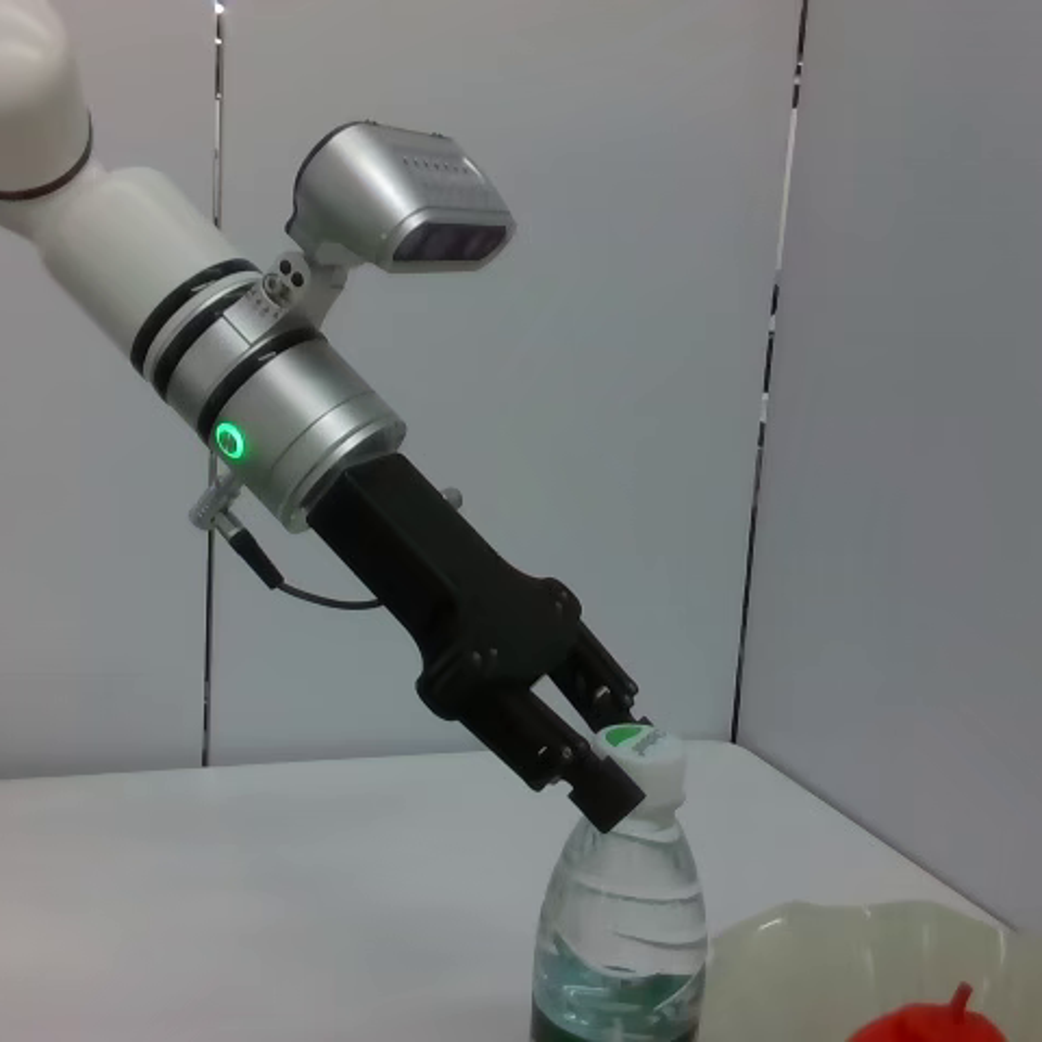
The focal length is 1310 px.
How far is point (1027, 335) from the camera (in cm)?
72.6
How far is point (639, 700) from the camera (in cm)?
100.4
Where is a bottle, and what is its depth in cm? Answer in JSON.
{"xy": [624, 925], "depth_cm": 45.1}
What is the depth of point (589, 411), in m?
0.944
